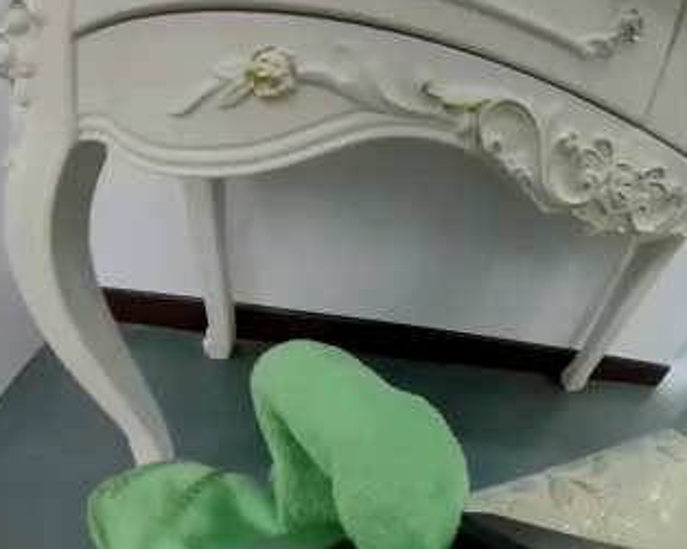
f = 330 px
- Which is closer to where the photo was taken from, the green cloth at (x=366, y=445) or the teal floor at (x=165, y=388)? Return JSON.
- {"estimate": "green cloth"}
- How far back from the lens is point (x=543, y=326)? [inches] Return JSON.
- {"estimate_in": 30.5}
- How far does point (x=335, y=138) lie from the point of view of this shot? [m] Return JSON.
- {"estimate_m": 0.209}
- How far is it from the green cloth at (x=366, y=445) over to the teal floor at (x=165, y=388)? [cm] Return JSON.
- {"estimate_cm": 78.2}
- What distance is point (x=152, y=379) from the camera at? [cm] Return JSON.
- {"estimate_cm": 73.1}
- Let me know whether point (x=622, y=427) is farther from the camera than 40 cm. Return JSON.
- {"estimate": true}
